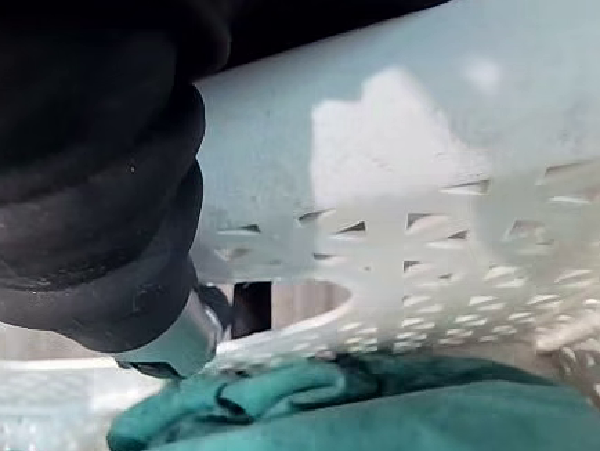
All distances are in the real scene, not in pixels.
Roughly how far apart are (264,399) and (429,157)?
144 millimetres

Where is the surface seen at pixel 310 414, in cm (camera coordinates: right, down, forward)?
(0.5, 7.9, 16.9)

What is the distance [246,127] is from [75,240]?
0.035m

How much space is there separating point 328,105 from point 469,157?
31 mm

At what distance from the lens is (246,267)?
0.105 metres

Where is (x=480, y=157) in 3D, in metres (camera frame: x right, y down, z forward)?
(0.035, -0.013, 0.088)

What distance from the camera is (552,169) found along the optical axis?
93mm

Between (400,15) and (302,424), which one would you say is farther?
(302,424)

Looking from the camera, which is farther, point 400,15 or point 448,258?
point 448,258

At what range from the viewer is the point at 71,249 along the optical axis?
2.26 inches

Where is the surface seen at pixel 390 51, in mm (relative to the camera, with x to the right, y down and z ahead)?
(15, -29, 78)

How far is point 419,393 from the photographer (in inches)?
6.77

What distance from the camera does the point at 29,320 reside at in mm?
64

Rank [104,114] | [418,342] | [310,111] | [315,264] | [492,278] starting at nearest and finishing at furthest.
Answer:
[104,114] → [310,111] → [315,264] → [492,278] → [418,342]

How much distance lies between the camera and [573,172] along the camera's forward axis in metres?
0.094

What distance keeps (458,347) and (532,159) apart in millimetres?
145

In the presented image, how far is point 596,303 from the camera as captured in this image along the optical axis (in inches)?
6.88

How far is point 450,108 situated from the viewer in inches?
3.29

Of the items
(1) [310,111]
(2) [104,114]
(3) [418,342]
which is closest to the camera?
(2) [104,114]

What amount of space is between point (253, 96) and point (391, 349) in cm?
16.0

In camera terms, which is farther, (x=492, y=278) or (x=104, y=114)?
(x=492, y=278)

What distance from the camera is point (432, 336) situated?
7.58 inches
